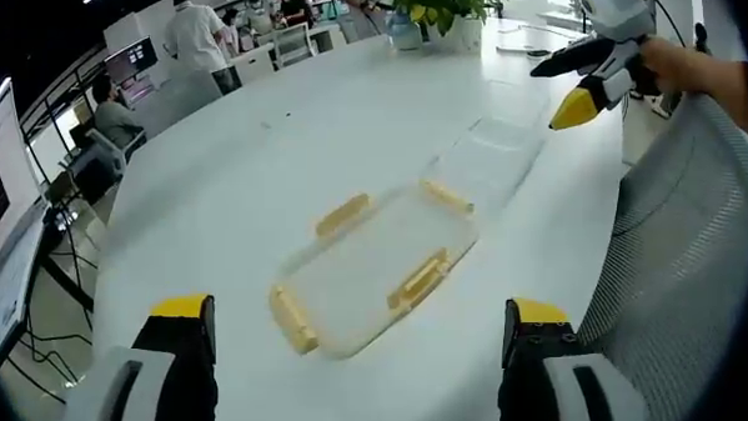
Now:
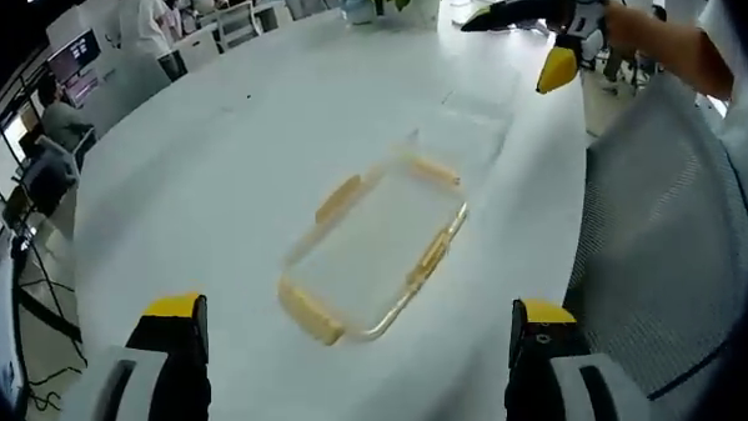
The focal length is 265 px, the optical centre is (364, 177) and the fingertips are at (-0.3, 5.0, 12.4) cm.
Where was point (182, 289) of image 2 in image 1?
[193, 289]
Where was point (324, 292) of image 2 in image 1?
[310, 303]
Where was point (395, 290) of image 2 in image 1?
[379, 311]
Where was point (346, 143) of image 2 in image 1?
[367, 163]
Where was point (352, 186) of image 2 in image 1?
[358, 204]
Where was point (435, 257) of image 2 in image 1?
[425, 283]
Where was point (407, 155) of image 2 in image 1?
[423, 180]
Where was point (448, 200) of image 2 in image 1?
[457, 227]
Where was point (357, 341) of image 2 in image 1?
[330, 356]
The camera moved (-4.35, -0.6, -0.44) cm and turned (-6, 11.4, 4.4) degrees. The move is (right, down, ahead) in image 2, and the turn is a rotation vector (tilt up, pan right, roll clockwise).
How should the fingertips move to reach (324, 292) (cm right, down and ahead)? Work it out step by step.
In image 1: (310, 303)
Lens distortion: small
Without the rotation = (310, 303) rotated by (6, -11.4, -4.4) degrees = (265, 282)
Disparity in x = 265 − 324 = -59 px
Pixels from centre = 265 − 364 = -99 px
Depth = (focal length × move right − pixels from centre × move ahead) / disparity = (265 × (-4.35) − (-99) × (-0.44)) / (-59) = (-1152.75 − 43.56) / (-59) = -1196.31 / (-59) = 20.3 cm
Right of the camera ≈ -3.3 cm
Down from the camera ≈ 9.4 cm
From the fingertips = (right, down, depth) − fingertips = (-3.3, 9.4, 20.3) − (-0.3, 5.0, 12.4) = (-3.0, 4.4, 7.9) cm
Between the fingers? no
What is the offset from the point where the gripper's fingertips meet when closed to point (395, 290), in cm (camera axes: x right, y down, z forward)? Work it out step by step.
In image 1: (379, 311)
Lens distortion: small
Without the rotation = (379, 311) rotated by (6, -11.4, -4.4) degrees = (335, 279)
Disparity in x = 335 − 395 = -60 px
Pixels from centre = 335 − 364 = -29 px
Depth = (focal length × move right − pixels from centre × move ahead) / disparity = (265 × (-4.35) − (-29) × (-0.44)) / (-60) = (-1152.75 − 12.76) / (-60) = -1165.51 / (-60) = 19.4 cm
Right of the camera ≈ 2.4 cm
Down from the camera ≈ 8.9 cm
From the fingertips = (right, down, depth) − fingertips = (2.4, 8.9, 19.4) − (-0.3, 5.0, 12.4) = (2.7, 3.9, 7.0) cm
Between the fingers? no
